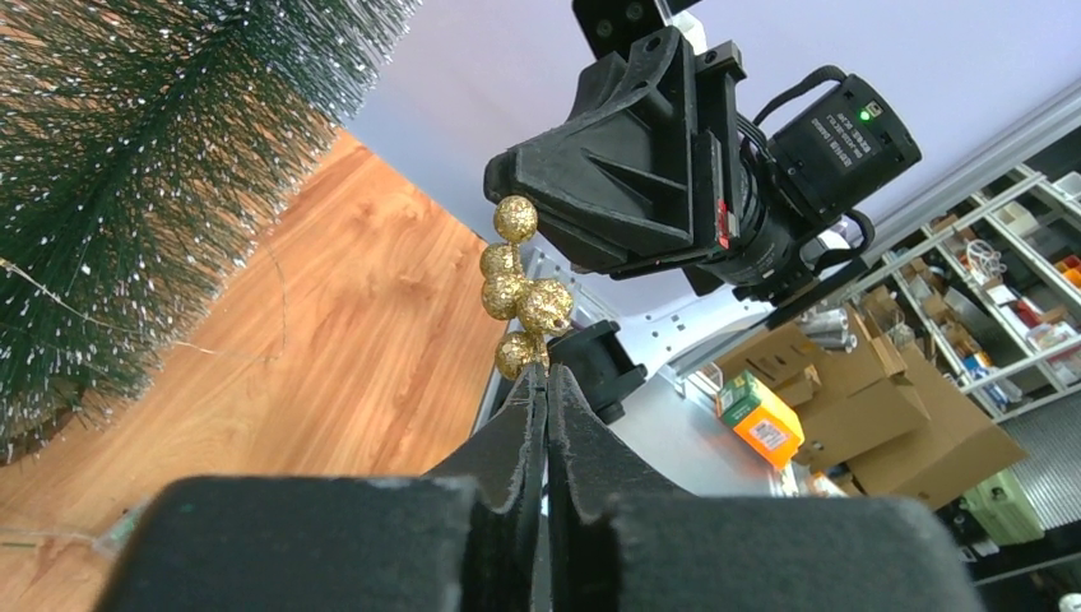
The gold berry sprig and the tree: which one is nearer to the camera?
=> Closer: the gold berry sprig
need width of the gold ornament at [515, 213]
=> Something like 1.2 centimetres.
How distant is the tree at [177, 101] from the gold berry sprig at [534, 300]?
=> About 15.6 centimetres, straight-line.
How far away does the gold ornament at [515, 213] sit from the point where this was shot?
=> Close to 16.2 centimetres.
